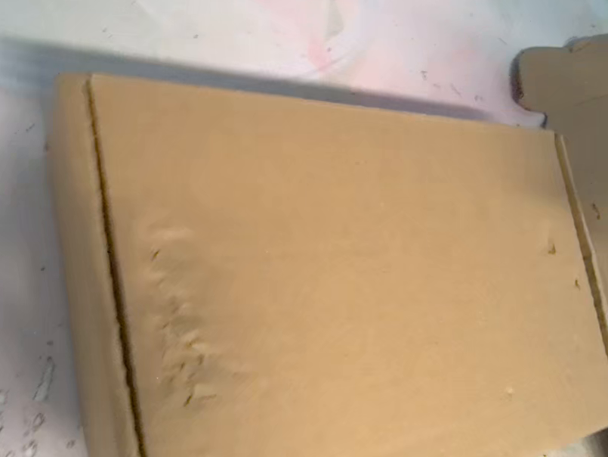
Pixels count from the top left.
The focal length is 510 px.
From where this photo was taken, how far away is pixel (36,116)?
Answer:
211 millimeters.
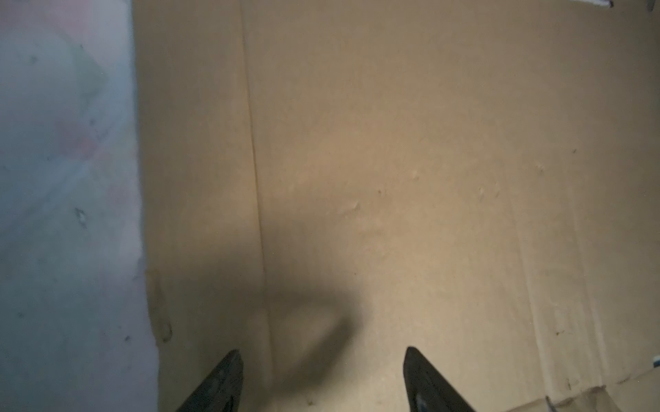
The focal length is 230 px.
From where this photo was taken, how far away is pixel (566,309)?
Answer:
153 millimeters.
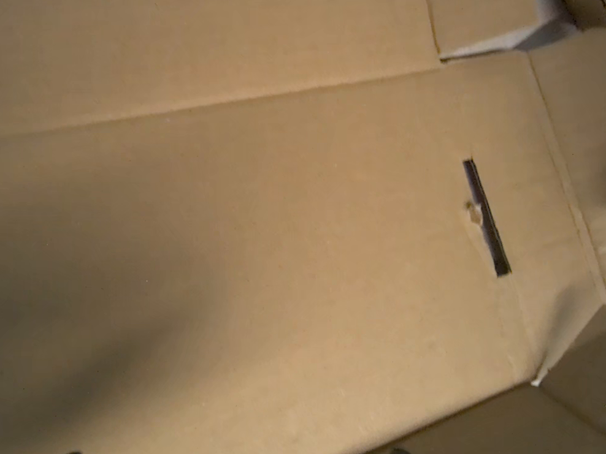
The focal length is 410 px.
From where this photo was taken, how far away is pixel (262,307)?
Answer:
178 millimeters.
